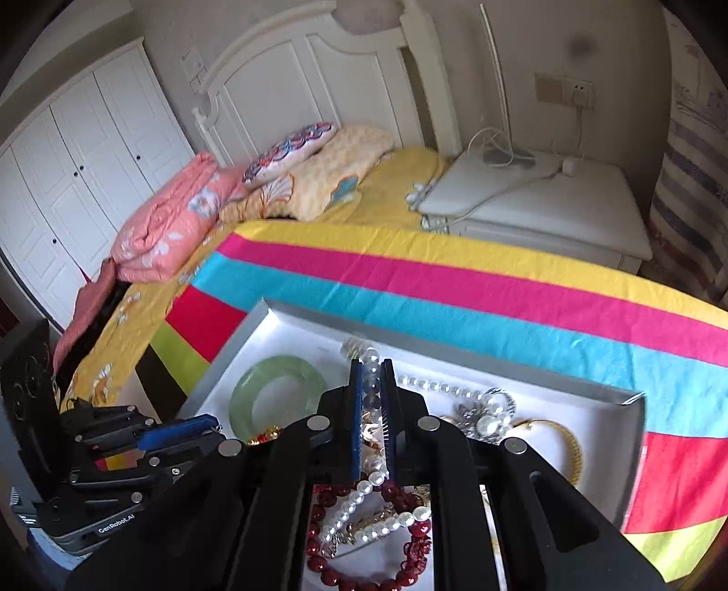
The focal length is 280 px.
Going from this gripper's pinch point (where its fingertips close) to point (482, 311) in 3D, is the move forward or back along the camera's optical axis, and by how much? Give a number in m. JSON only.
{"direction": "forward", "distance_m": 0.068}

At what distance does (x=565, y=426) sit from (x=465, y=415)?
64 millimetres

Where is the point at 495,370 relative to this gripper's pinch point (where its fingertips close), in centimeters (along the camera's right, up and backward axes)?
(7.2, -0.3, -1.5)

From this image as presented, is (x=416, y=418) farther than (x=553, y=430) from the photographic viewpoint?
No

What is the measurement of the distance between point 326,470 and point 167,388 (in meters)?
0.280

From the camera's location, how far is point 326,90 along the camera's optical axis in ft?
2.657

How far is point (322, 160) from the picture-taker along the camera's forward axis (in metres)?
0.752

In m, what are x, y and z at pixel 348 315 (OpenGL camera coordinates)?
(-0.015, -0.013, -0.235)

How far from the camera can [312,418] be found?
0.081 meters

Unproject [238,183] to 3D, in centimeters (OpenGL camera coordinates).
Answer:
(-54.2, 49.6, -103.2)

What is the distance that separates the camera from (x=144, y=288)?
35.23 inches

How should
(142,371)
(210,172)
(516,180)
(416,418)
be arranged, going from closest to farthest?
(416,418)
(142,371)
(516,180)
(210,172)

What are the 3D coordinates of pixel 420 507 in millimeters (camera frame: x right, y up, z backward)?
(26, -99, -106)

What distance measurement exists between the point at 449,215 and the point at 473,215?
0.055 metres

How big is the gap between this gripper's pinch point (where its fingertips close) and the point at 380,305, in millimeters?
108

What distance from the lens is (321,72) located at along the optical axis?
753 millimetres

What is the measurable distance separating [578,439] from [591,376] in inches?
1.78

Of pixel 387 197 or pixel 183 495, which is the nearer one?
pixel 183 495

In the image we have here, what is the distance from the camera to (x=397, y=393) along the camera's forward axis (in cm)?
9.5

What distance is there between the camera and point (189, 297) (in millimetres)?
345

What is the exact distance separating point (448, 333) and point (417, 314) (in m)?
0.030

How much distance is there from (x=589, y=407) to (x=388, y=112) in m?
0.961

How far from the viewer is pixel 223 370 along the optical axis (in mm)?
207

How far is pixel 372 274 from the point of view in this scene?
0.259 meters

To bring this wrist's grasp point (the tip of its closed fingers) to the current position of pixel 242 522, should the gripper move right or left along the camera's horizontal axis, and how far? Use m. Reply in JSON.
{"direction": "left", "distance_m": 0.032}

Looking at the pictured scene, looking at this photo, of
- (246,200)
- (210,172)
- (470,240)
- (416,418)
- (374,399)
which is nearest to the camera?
(416,418)

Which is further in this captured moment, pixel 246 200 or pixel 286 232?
pixel 246 200
